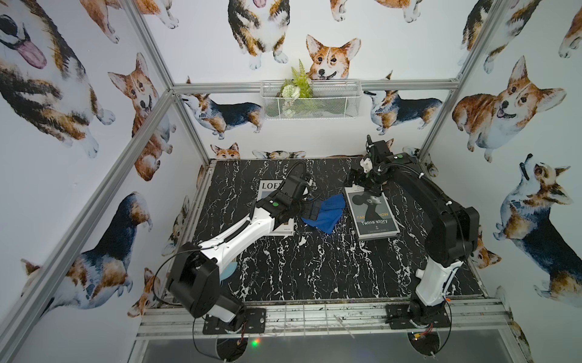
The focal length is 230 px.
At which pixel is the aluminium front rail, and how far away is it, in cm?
(479, 315), 77.6 cm
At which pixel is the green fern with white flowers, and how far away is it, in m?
(299, 87), 0.833 m
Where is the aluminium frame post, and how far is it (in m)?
(456, 83), 0.936 m
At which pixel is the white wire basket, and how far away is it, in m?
(342, 98), 0.856 m
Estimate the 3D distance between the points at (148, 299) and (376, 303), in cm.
80.2
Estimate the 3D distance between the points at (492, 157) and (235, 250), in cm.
93.1
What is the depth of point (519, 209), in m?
0.719
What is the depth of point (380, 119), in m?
1.105
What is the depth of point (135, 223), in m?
0.738
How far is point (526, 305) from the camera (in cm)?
76.5
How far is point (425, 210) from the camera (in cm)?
56.0
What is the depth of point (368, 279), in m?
0.843
